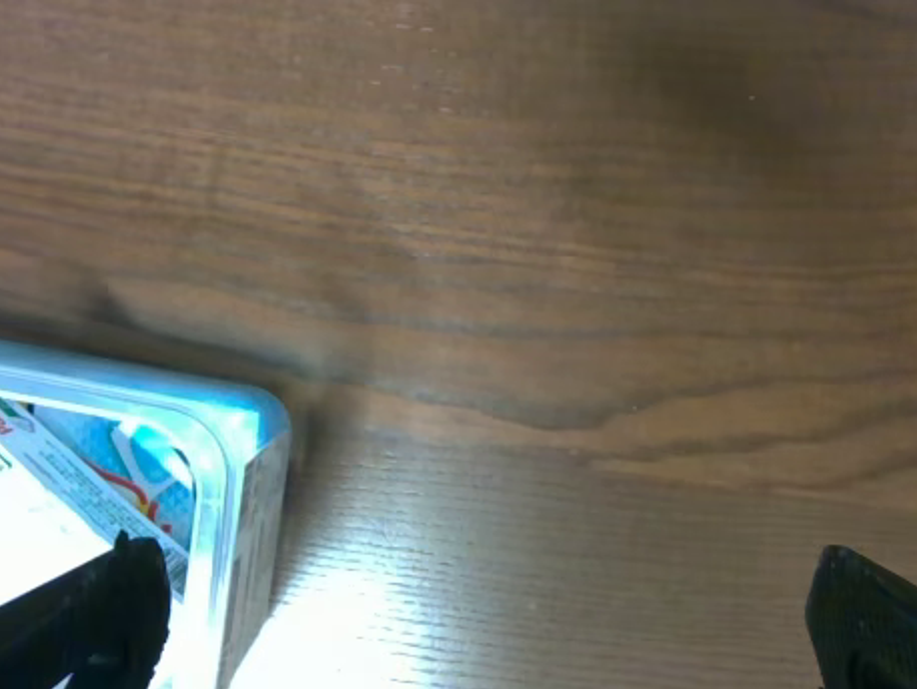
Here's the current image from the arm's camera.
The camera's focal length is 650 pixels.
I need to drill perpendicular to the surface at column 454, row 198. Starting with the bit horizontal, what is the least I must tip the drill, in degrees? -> 90
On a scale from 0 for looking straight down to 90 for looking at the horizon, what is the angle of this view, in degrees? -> 4
